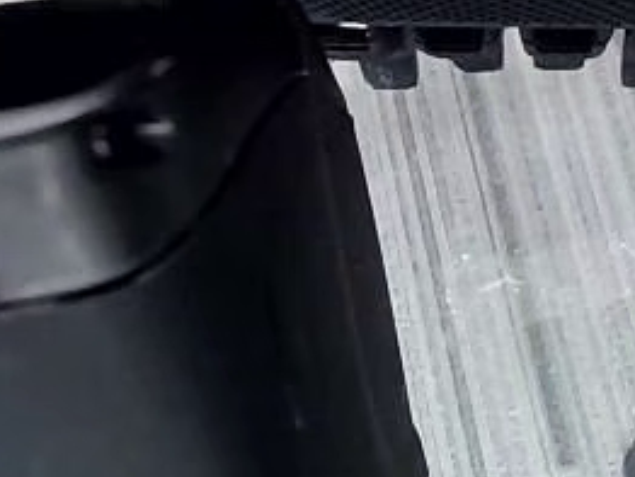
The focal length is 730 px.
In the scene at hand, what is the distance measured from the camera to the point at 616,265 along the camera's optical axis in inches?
22.76

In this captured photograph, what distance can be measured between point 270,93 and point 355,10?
2.7 centimetres

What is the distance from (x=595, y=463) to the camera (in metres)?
0.557

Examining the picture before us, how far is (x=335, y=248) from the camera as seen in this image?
0.067m

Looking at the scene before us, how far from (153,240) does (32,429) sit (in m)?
0.015

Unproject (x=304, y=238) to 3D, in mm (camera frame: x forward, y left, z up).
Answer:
(63, 1, 0)

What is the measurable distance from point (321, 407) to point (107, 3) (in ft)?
0.118

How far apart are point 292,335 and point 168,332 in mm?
11

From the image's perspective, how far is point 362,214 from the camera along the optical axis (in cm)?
7.6

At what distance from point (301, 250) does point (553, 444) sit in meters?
0.569

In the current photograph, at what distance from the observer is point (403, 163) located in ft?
2.208

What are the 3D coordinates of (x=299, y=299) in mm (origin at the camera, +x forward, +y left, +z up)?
(62, 1, -5)

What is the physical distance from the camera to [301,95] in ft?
0.213

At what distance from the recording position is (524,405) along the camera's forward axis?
58.7 cm

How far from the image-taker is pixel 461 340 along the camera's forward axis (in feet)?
2.030

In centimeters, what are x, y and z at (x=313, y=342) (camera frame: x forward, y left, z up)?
(6.3, 0.0, -0.9)

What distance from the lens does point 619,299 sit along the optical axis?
57.2 centimetres

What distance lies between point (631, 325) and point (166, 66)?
0.582m
